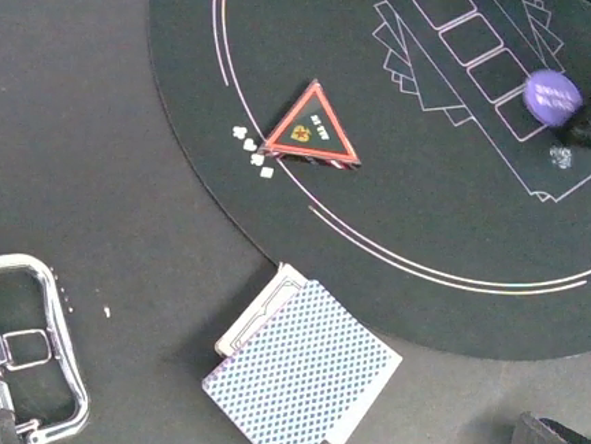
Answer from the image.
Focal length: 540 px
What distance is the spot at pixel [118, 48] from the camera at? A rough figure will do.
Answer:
Roughly 36 cm.
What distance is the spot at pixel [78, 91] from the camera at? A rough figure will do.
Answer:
Roughly 34 cm.
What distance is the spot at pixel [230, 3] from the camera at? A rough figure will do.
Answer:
Roughly 39 cm.
